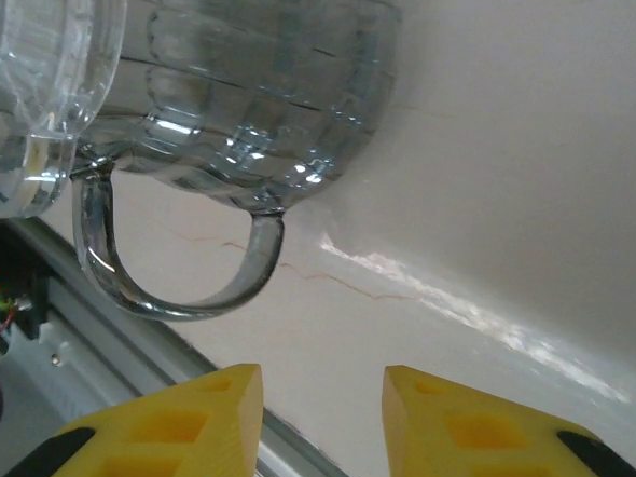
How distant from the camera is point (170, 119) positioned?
91mm

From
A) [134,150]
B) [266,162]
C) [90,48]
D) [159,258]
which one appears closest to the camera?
[90,48]

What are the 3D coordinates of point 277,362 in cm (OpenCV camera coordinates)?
(-1.8, 5.5, 19.0)

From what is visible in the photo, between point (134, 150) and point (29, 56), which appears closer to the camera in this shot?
point (29, 56)

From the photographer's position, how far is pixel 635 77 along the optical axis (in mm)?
102

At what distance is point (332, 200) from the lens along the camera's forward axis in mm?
158

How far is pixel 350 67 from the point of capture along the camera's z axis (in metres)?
0.116

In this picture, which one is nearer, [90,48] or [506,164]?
[90,48]

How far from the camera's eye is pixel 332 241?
162mm

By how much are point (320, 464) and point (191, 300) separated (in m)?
0.101

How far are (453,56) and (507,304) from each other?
0.076 m

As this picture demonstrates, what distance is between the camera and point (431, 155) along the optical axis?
0.134 metres

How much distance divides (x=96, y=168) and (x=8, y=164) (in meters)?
0.017

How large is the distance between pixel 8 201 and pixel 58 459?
0.170 feet

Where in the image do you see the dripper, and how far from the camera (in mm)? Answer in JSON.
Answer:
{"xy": [260, 94], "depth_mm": 101}

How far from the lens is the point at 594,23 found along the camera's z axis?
0.343 ft

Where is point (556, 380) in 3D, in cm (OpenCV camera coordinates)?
(7.0, 4.2, 12.4)

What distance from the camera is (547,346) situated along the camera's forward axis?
12.4 cm
